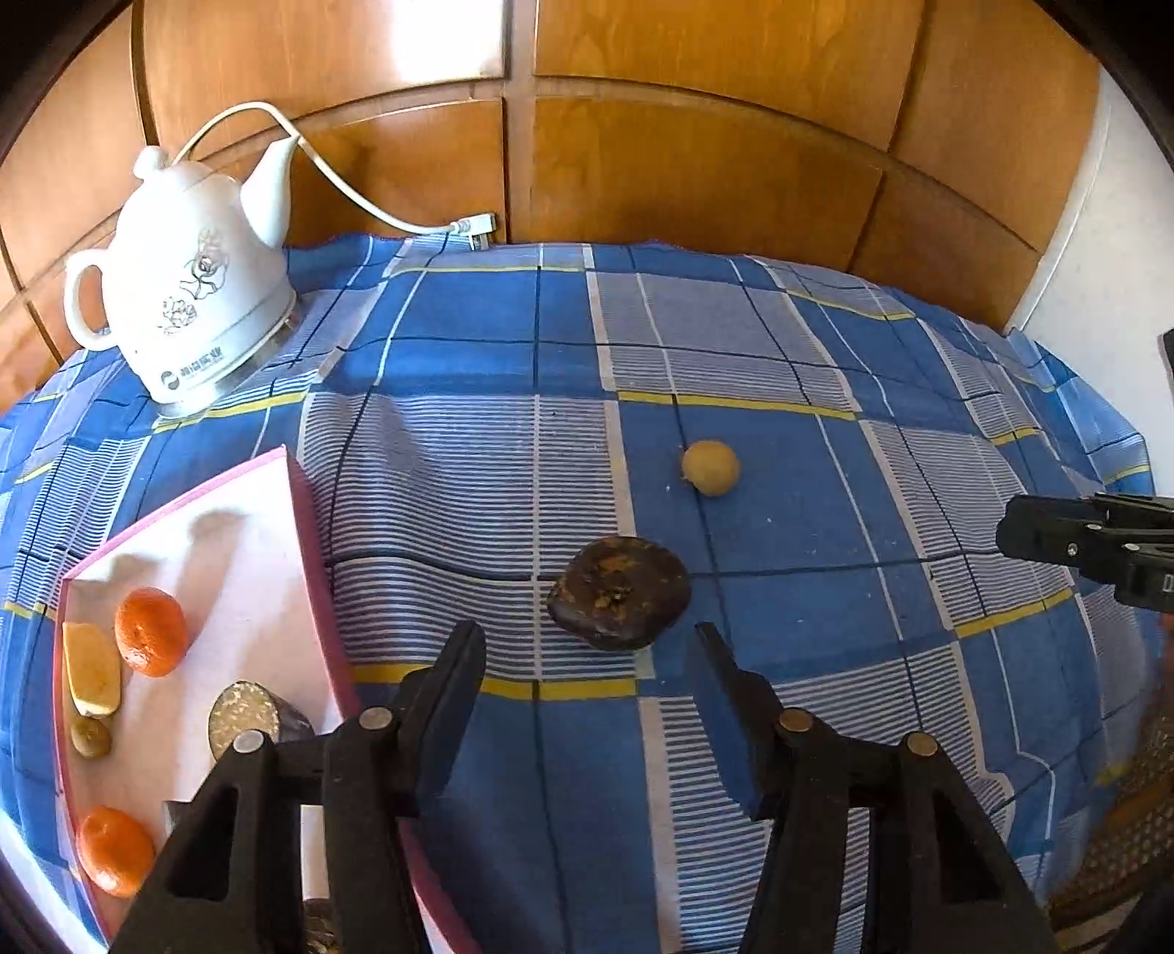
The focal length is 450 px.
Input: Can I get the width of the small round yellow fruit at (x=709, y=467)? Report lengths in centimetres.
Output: 2.9
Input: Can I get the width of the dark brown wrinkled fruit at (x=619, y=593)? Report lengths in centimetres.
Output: 4.2
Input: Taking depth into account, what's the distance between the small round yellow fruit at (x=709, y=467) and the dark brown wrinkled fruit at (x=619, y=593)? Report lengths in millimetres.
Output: 82
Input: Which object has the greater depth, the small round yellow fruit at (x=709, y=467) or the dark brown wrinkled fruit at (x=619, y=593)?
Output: small round yellow fruit
